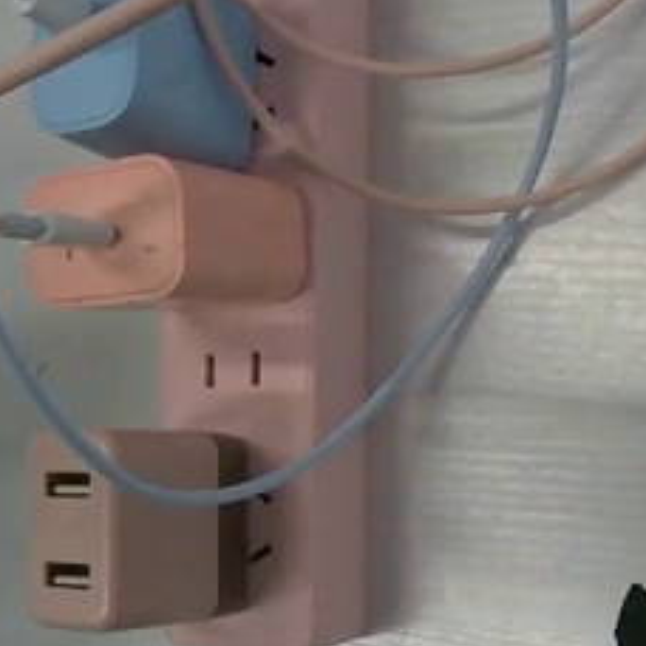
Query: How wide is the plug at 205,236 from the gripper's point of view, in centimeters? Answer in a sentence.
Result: A grasp on the plug at 205,236 requires a jaw opening of about 2.5 cm.
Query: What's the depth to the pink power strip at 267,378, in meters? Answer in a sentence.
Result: The camera sees the pink power strip at 267,378 at a depth of 0.244 m.
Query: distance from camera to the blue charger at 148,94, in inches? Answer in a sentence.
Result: Measured from the camera, the blue charger at 148,94 is 8.4 in away.
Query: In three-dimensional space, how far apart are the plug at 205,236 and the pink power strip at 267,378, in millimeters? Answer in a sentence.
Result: A string stretched from the plug at 205,236 to the pink power strip at 267,378 would measure 45 mm.
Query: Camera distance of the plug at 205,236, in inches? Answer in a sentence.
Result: From the viewpoint of this photo, the plug at 205,236 is 8.1 in away.
